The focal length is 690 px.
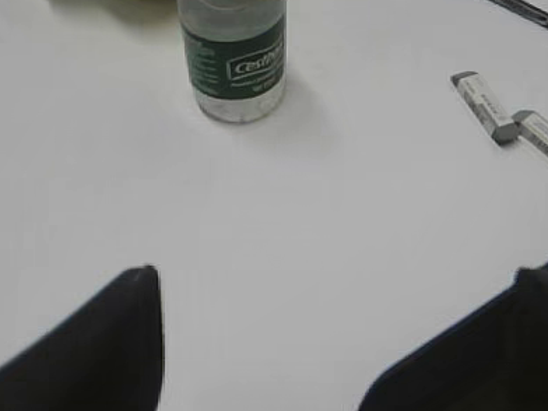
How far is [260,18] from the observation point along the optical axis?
368 mm

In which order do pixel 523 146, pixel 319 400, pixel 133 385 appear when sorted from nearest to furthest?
pixel 133 385 < pixel 319 400 < pixel 523 146

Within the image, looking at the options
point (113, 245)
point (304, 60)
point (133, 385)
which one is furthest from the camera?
point (304, 60)

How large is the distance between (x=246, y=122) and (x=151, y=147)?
61 millimetres

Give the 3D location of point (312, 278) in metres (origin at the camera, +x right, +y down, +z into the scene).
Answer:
(0.021, 0.040, 0.379)

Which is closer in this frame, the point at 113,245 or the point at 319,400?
the point at 319,400

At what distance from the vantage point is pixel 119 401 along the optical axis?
104 millimetres

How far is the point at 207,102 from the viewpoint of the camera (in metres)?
0.423

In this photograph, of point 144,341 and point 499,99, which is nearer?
point 144,341

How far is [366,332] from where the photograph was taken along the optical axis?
0.363 meters

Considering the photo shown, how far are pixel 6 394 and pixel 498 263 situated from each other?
1.111 ft

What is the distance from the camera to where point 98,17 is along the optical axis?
0.490 m

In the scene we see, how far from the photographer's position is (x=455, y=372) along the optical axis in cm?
35.3

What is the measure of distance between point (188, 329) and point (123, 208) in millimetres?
84

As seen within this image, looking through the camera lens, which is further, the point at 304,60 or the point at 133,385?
the point at 304,60

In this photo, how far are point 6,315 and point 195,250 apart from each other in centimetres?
9.9

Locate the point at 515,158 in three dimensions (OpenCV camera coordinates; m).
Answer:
(0.151, -0.029, 0.423)

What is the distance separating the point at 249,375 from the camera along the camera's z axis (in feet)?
1.157

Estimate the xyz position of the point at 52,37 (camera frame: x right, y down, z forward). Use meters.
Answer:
(-0.153, -0.117, 0.480)

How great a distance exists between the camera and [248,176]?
1.365ft

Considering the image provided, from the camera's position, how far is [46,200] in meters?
0.408

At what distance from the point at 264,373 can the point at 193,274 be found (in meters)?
0.067
